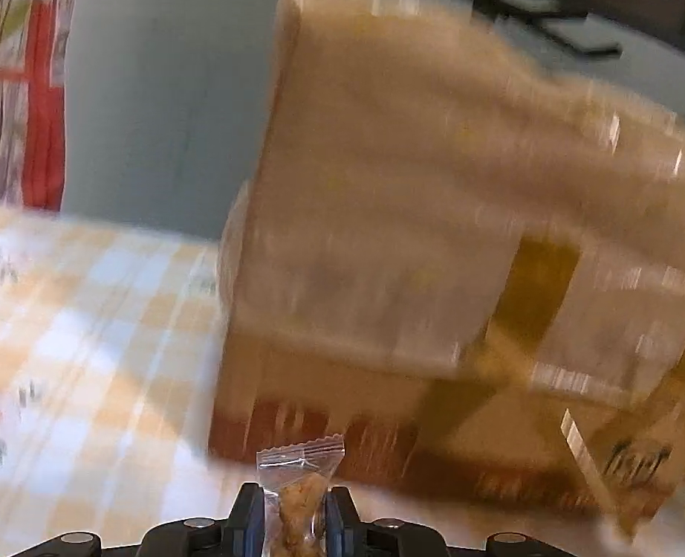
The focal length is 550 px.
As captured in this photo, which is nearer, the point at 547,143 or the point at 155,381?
the point at 547,143

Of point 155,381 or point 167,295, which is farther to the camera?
point 167,295

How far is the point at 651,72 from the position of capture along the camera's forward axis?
3.982 feet

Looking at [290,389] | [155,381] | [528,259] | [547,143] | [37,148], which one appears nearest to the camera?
[547,143]

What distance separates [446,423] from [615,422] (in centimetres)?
9.4

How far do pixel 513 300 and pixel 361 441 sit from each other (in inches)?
3.84

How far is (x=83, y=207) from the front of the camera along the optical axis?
1.126 meters

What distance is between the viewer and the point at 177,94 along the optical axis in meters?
1.182

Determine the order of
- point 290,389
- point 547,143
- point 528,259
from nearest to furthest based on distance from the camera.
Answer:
point 547,143, point 528,259, point 290,389

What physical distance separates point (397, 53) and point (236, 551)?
0.158m

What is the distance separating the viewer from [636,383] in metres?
0.245

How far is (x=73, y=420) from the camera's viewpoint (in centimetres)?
26.4

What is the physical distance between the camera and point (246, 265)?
216 millimetres

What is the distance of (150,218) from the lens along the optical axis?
1.288 metres

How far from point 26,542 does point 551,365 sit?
9.75 inches

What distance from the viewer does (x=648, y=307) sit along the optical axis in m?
0.225

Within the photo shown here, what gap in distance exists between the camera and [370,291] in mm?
217

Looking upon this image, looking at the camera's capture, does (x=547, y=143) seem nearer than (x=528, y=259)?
Yes

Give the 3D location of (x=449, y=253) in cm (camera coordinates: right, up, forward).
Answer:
(4.1, 1.0, 21.1)

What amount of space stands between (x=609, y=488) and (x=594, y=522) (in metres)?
0.032

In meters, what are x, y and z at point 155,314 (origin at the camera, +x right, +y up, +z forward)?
(-0.131, -0.023, 0.375)

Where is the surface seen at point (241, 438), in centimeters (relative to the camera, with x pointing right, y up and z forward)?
(-4.7, -7.5, 25.1)

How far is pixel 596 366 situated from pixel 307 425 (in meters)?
0.139
